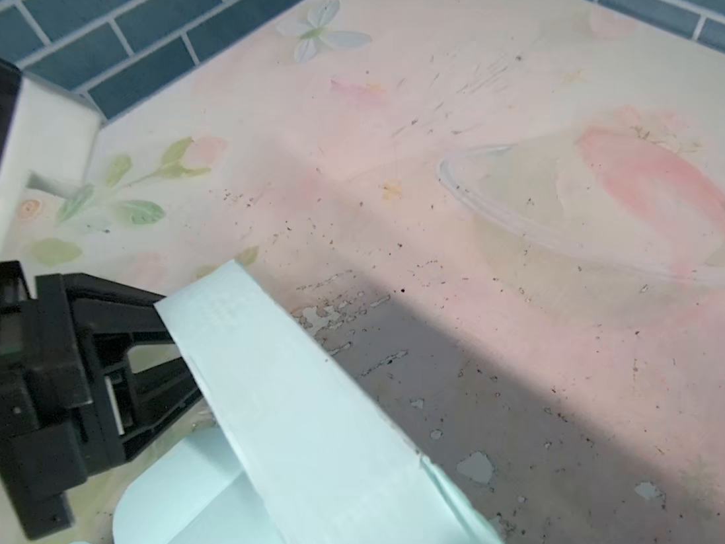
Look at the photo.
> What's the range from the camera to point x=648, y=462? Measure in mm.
236 mm
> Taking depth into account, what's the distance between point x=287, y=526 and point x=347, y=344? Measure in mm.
216 mm
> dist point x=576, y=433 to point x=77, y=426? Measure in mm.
255 mm
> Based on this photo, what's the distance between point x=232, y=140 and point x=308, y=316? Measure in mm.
216 mm
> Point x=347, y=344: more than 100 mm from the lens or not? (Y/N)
Y
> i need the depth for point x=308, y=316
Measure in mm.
346 mm
